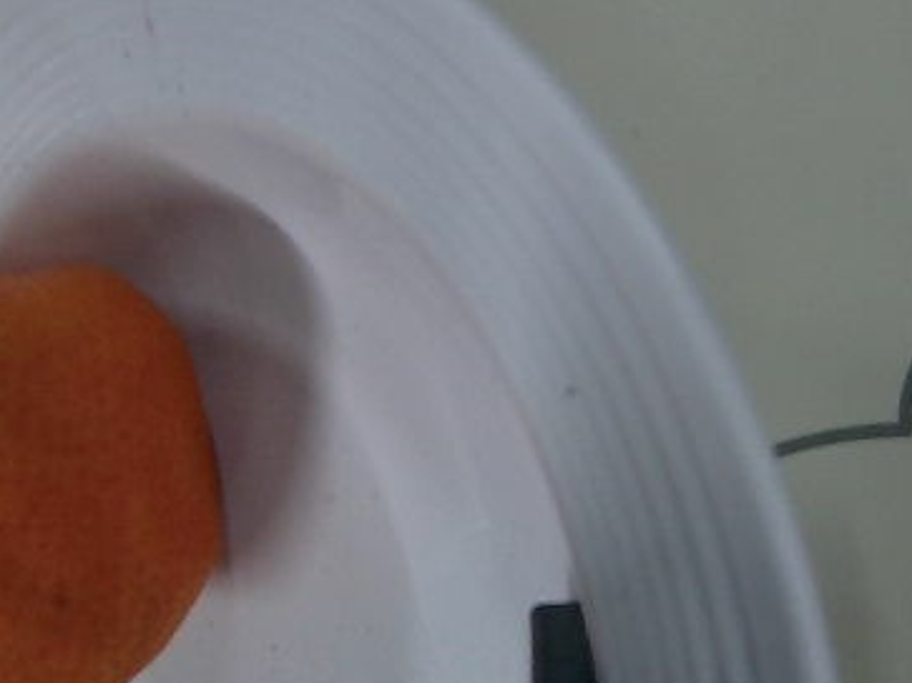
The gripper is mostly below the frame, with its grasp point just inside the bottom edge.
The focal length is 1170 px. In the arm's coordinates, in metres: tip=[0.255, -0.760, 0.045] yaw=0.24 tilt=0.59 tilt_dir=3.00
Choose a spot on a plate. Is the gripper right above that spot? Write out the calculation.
Plate: pixel (478, 410)
Where the gripper would land: (606, 679)
Gap right in the image ≈ -0.018 m
Gap up in the image ≈ 0.036 m
Image right, in the arm's axes = (cos(yaw), sin(yaw)) = (cos(0.24), sin(0.24)) = (0.971, 0.238)
Image up, in the arm's axes = (-sin(yaw), cos(yaw)) = (-0.238, 0.971)
Move = gap right × image right + gap up × image up = -0.018 × (0.971, 0.238) + 0.036 × (-0.238, 0.971) = (-0.026, 0.031) m
Goal = tip + move = (0.255, -0.760) + (-0.026, 0.031) = (0.229, -0.729) m
Length of the move = √((-0.026)² + 0.031²) = 0.040 m
Lined up (within 0.02 m)? 0.040 ≥ 0.02, so no
